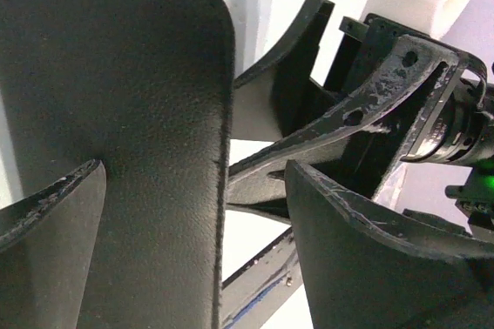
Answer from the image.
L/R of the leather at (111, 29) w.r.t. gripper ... Left
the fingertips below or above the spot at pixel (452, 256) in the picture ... Above
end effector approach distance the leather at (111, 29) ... 29 mm
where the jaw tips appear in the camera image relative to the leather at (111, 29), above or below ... Below
